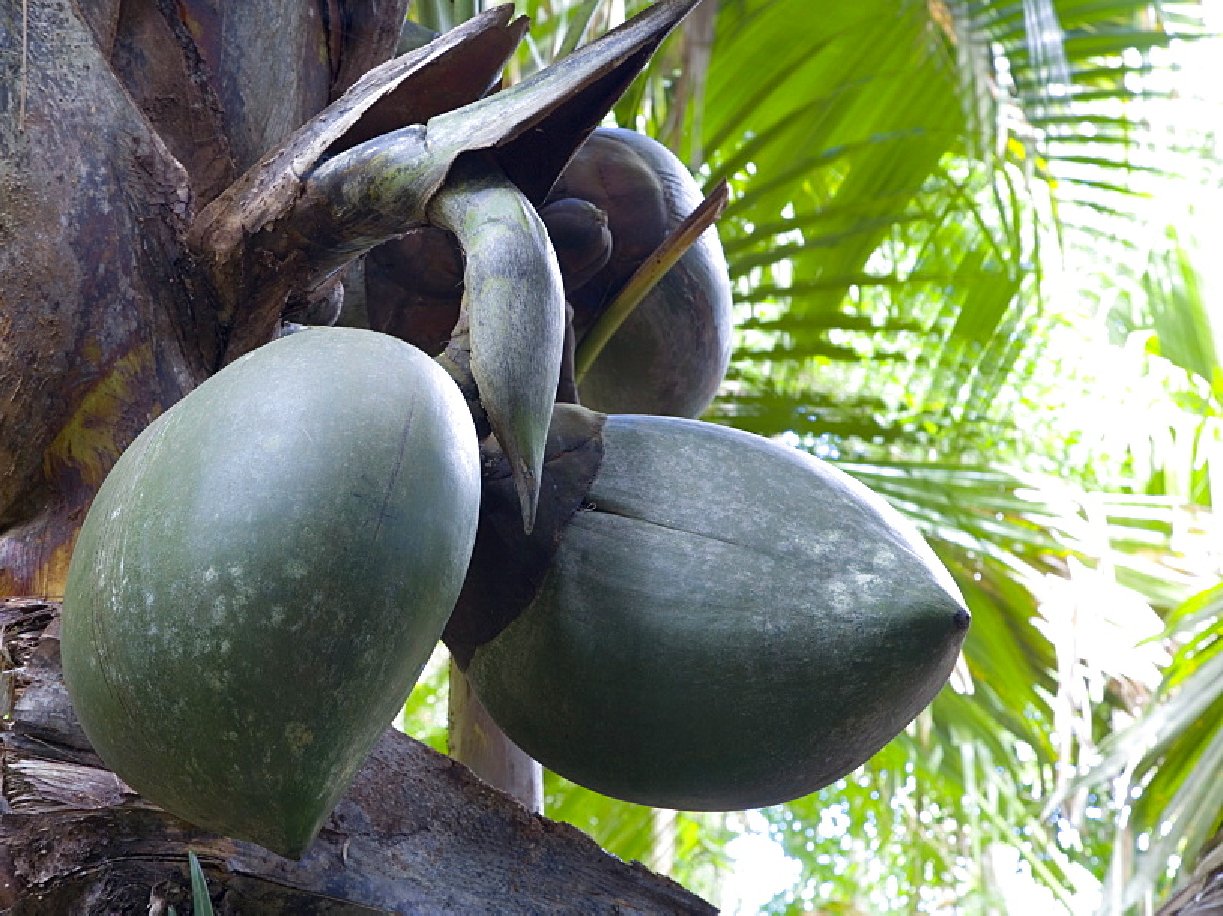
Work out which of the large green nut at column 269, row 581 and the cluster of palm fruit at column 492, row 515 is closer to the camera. the large green nut
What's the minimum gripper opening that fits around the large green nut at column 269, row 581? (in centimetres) 27 cm
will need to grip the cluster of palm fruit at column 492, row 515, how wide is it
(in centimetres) 68 cm
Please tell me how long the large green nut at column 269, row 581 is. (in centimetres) 38 cm
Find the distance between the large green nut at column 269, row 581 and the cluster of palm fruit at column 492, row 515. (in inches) 16 in
